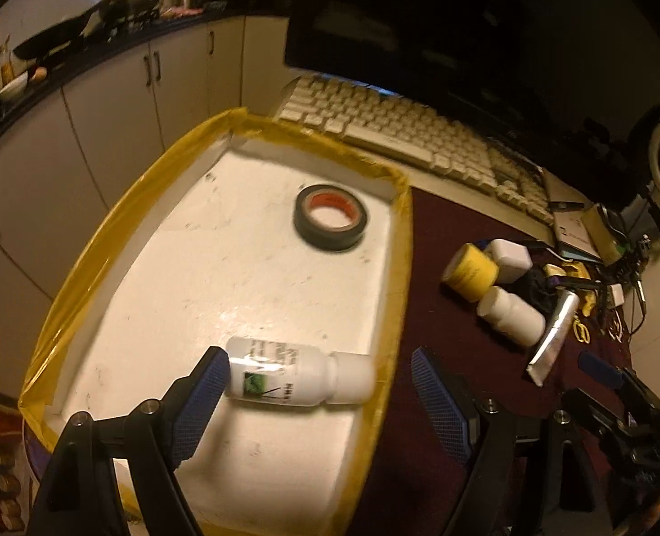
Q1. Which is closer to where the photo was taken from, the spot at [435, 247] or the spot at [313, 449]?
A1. spot at [313, 449]

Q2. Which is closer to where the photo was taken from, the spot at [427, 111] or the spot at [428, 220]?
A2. spot at [428, 220]

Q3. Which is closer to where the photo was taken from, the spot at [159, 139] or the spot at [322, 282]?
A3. spot at [322, 282]

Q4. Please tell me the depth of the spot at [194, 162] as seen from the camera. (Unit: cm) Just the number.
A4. 19.8

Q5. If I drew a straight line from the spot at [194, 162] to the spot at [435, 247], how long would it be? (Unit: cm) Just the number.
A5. 22.3

